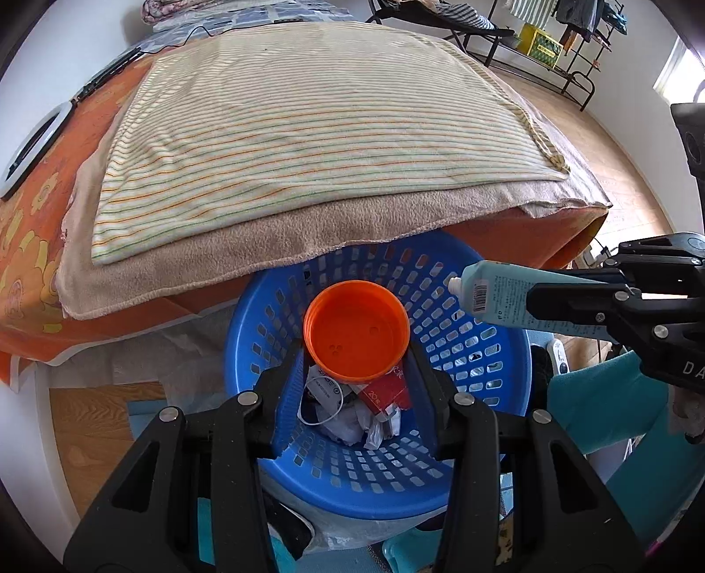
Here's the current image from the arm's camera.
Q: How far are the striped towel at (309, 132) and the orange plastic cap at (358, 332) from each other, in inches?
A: About 6.4 in.
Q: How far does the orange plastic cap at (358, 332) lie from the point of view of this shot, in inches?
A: About 5.0 in.
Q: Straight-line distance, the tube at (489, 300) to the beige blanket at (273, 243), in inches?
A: About 5.0 in.
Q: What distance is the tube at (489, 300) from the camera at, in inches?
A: About 5.0 in.
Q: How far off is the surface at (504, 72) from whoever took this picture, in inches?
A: About 54.1 in.
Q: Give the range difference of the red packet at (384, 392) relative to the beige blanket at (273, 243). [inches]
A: About 7.2 in.
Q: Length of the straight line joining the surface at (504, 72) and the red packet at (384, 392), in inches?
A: About 89.9 in.
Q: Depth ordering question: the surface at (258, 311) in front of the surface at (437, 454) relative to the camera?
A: Nope.
